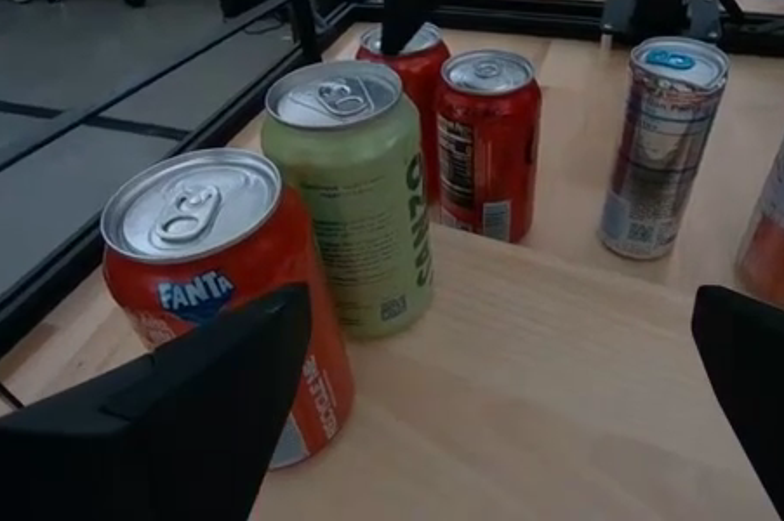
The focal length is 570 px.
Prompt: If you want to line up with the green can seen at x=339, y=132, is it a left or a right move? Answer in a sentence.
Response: In this image, the green can seen at x=339, y=132 sits on the gripper's left.

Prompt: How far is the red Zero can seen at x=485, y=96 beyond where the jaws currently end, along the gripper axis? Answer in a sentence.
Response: Along the tool axis, the red Zero can seen at x=485, y=96 sits beyond the tool tip by 22.1 centimetres.

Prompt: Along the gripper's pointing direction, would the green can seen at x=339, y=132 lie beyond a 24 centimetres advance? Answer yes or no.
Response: No

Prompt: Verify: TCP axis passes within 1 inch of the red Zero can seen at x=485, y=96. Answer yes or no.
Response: Yes

